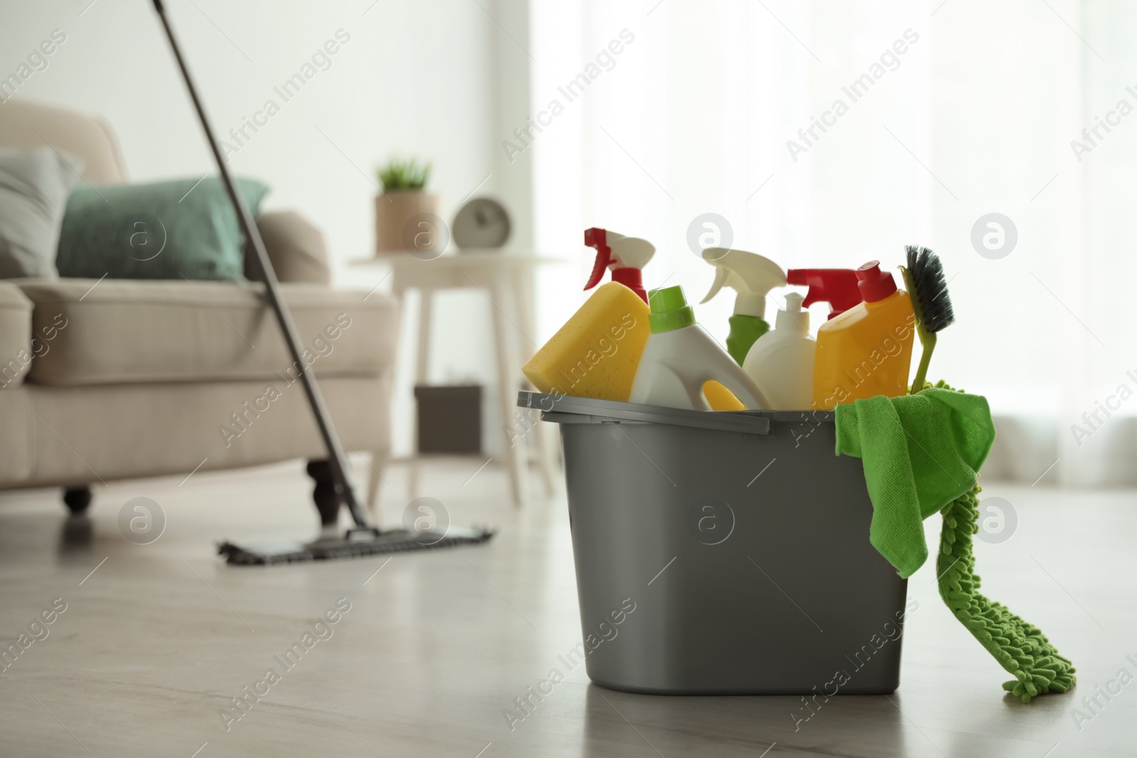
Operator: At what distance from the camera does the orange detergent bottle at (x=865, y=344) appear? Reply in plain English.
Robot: In this image, the depth of the orange detergent bottle at (x=865, y=344) is roughly 1.50 m.
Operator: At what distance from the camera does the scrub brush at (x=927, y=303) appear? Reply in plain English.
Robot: In this image, the depth of the scrub brush at (x=927, y=303) is roughly 1.53 m.
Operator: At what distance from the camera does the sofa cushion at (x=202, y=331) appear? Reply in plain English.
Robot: In this image, the depth of the sofa cushion at (x=202, y=331) is roughly 2.66 m.
